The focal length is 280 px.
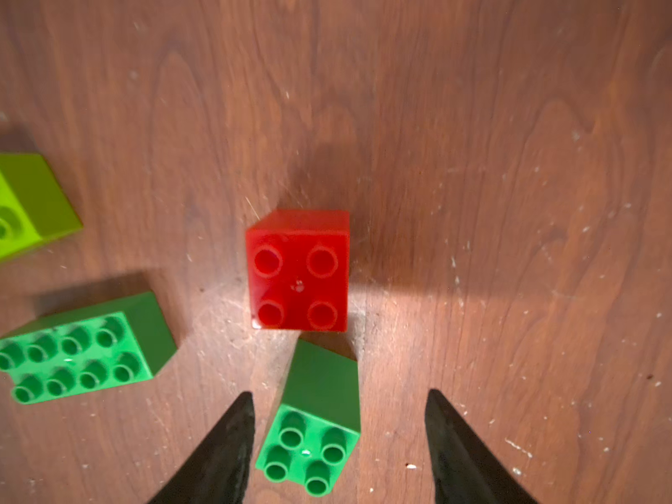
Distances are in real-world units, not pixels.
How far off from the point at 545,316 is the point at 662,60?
0.339ft

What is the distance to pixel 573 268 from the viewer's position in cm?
12.5

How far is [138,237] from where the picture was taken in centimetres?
12.7

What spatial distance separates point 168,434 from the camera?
0.156 meters

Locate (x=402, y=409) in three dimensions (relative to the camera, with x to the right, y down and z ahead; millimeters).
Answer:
(35, 76, 147)

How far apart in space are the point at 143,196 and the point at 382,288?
110 mm

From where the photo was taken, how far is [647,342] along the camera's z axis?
134mm

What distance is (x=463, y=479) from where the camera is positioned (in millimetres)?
69

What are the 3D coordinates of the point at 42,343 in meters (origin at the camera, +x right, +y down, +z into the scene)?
(-0.121, 0.035, 0.119)

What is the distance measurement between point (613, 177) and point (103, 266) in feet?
0.740

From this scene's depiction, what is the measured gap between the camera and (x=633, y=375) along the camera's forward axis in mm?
139

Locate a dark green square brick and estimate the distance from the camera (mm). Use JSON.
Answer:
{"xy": [314, 429], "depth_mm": 104}

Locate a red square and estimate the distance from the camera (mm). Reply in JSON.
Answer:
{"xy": [299, 271], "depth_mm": 86}

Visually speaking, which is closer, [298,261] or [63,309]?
[298,261]

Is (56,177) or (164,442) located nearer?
(56,177)

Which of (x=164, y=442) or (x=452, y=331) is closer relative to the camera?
(x=452, y=331)

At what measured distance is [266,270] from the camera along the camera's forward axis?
0.085 m

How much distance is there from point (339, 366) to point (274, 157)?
0.090 meters

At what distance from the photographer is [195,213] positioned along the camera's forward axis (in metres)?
0.123
